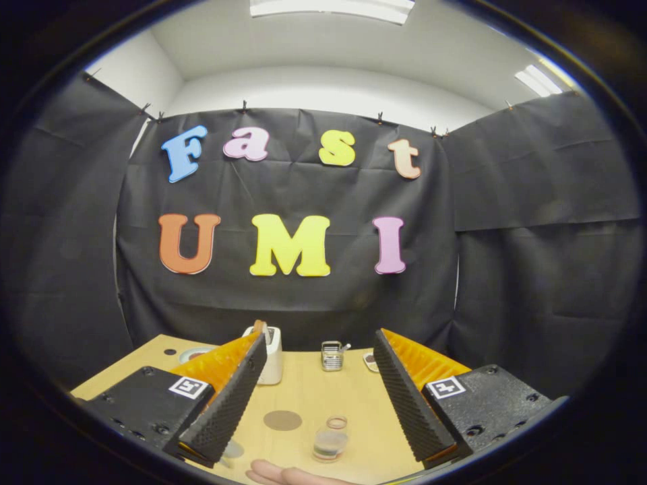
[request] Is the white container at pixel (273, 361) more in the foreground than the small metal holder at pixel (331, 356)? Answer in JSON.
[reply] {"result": true}
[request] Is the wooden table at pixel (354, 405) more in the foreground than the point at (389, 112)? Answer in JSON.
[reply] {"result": true}
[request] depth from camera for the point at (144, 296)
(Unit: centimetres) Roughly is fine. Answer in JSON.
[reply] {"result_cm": 77}
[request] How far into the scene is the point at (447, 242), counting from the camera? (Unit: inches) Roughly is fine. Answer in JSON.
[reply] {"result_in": 41}
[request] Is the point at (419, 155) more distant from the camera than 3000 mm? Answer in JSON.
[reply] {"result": false}
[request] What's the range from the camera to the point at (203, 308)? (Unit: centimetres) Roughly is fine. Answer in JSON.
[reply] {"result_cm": 82}
